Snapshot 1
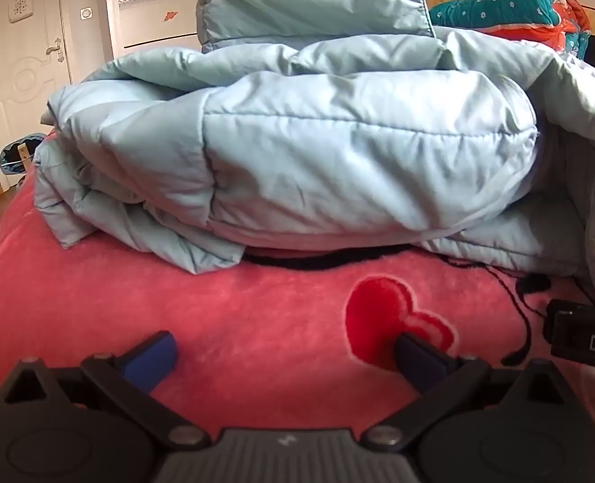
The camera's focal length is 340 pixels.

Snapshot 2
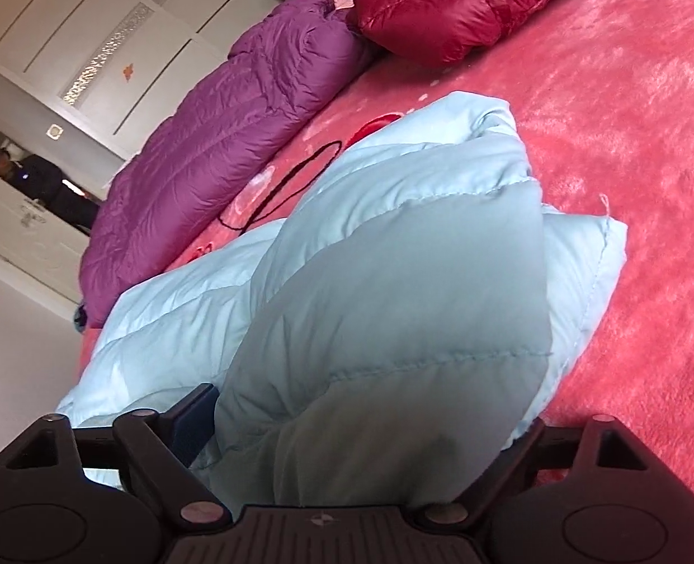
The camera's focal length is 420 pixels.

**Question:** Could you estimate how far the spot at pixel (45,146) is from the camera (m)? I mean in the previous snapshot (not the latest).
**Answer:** About 0.144 metres from the camera.

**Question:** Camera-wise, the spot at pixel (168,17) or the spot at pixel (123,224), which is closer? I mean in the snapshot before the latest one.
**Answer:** It looks like the spot at pixel (123,224) is nearer.

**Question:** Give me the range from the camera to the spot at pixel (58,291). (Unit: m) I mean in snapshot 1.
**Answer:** Close to 0.161 metres.

